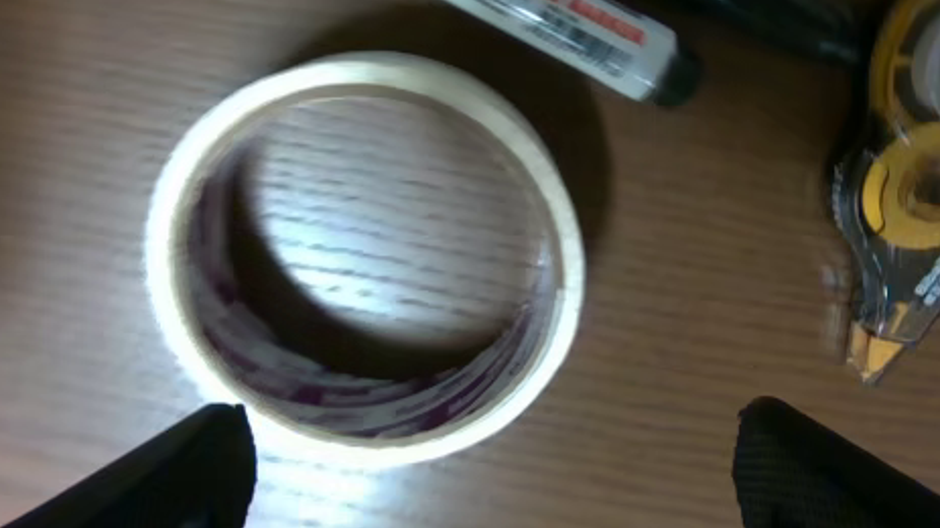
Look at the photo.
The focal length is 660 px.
Say how far the tool tip is from the tape roll near 333,417.
69 millimetres
